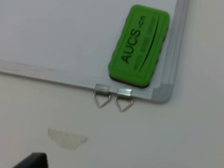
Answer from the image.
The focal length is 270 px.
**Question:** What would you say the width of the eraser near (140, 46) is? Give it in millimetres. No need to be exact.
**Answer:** 59 millimetres

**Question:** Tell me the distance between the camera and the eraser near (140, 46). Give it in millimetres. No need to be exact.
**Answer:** 364 millimetres

